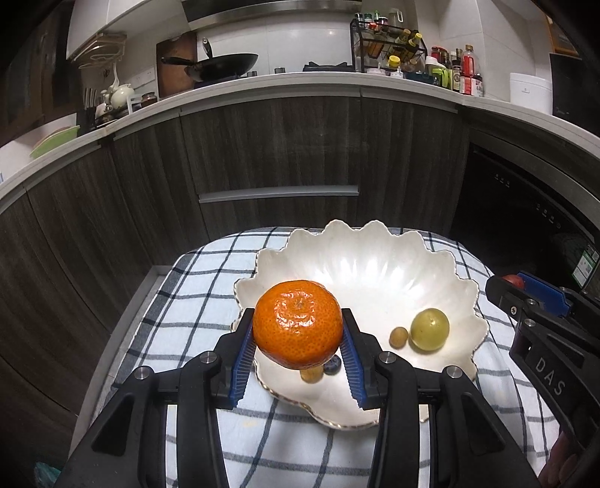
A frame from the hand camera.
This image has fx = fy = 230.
Cropping in from just one edge, from which edge, bottom or top, would the yellow-green fruit @ x=429, y=329 survive longer than the wok?
top
If we keep only the pixel columns to the right of the yellow-green fruit @ x=429, y=329's center, is the wok's center kept?
no
Looking at the front of a transparency of this image, is the large tangerine @ x=297, y=323 on the left or right of the yellow-green fruit @ x=429, y=329?
left
If a portrait-mode effect kept the foreground crisp and blurred the background, which of the yellow-green fruit @ x=429, y=329 or the large tangerine @ x=297, y=323 would end up blurrier?
the yellow-green fruit
